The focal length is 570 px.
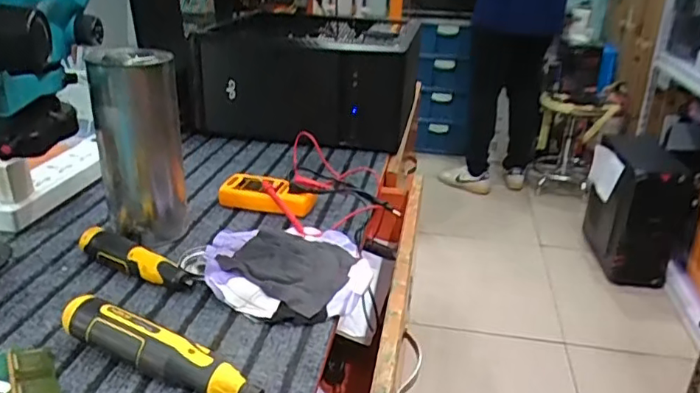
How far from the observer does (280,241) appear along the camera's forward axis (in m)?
0.620

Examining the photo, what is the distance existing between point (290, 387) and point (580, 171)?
248.6 cm

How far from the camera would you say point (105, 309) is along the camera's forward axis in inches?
17.89

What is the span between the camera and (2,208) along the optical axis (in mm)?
647

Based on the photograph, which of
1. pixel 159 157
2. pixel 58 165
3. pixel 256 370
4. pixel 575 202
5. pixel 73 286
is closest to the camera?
pixel 256 370

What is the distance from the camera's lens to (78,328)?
453 millimetres

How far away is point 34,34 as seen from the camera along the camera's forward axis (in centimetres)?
45.0

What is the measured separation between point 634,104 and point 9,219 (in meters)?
2.484

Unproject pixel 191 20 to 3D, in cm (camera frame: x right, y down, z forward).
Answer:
(-33.1, -36.8, 118.8)

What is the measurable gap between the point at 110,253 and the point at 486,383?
118.7cm

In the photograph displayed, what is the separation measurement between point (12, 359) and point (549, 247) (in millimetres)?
2020

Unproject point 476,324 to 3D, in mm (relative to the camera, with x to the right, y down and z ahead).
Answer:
(383, 389, 1719)

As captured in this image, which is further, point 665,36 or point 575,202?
point 575,202

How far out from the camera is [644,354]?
5.268 ft

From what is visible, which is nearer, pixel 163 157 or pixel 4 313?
pixel 4 313

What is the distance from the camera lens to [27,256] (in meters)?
0.611

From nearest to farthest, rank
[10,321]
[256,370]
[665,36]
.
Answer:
[256,370], [10,321], [665,36]

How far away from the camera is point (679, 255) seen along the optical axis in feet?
6.530

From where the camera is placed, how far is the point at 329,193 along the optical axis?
28.86 inches

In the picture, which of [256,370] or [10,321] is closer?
[256,370]

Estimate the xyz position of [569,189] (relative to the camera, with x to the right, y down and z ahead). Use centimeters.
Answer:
(103.6, -3.3, 267.4)

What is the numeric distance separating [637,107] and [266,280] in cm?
237.6

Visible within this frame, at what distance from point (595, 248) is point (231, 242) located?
5.770 ft
